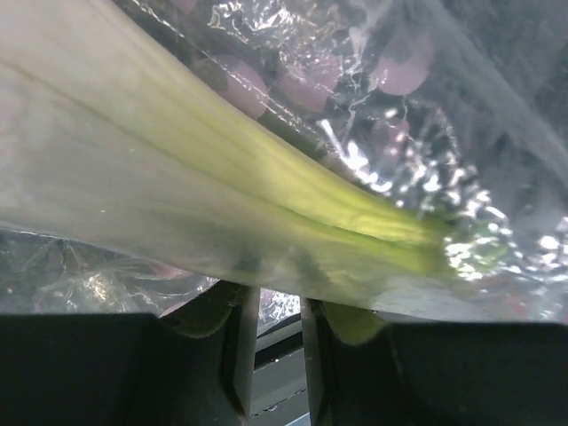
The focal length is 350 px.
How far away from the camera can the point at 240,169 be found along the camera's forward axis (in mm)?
124

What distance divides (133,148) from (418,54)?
11.8cm

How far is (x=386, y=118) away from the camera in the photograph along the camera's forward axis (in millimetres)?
154

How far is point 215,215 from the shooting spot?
0.425 feet

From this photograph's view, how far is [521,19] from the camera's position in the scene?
16.1 centimetres

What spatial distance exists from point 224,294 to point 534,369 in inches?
3.11

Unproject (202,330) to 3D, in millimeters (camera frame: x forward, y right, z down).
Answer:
(71, -17, 24)

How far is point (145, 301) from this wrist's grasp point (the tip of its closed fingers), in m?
0.06

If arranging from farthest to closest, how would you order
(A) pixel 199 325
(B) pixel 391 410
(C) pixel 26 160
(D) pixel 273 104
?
(D) pixel 273 104
(C) pixel 26 160
(A) pixel 199 325
(B) pixel 391 410

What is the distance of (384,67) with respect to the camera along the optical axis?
0.14m

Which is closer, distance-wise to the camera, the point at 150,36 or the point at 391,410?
the point at 391,410

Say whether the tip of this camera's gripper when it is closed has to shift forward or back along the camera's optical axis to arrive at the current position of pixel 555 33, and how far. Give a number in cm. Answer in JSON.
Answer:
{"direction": "forward", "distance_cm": 2.6}

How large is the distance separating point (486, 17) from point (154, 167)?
15.3cm

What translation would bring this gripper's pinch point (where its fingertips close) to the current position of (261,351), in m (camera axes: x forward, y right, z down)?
(0.086, -0.014, 0.073)

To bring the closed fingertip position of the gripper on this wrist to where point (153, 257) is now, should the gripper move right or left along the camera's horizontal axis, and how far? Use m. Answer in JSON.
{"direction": "left", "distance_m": 0.050}

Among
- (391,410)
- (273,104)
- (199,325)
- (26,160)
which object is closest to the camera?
(391,410)

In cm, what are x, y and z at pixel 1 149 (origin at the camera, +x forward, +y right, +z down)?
(9.3, -7.8, -1.8)

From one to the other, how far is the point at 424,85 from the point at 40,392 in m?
0.17

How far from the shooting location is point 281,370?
0.25 meters

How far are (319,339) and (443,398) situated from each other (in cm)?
4.0

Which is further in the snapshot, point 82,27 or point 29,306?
point 29,306

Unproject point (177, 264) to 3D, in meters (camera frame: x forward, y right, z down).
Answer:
(0.140, -0.044, 0.019)

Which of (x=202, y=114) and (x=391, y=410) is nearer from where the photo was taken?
(x=391, y=410)

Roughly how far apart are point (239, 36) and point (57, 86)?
2.09 inches

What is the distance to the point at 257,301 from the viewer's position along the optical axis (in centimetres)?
14.3

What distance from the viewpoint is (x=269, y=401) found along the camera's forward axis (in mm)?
270

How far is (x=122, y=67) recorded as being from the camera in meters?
0.10
